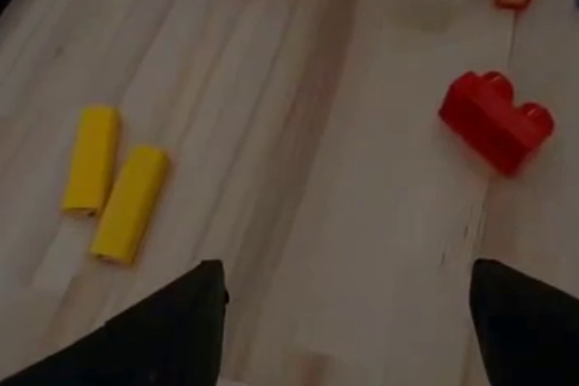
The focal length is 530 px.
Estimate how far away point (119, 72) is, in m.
0.38
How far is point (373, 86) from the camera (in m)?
0.36
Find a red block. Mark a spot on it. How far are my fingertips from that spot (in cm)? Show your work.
Where the fingertips would meet: pixel (357, 289), depth ≈ 11.0 cm
Red block: pixel (505, 128), depth ≈ 30.8 cm
Forward = object depth - fingertip depth = 30.8 - 11.0 = 19.8 cm
Right of the fingertips ≈ 10.6 cm
Down from the fingertips ≈ -5.9 cm
Straight-line distance = sqrt(forward^2 + right^2 + down^2) = sqrt(19.8^2 + 10.6^2 + (-5.9)^2) = 23.2 cm
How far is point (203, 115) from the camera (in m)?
0.36
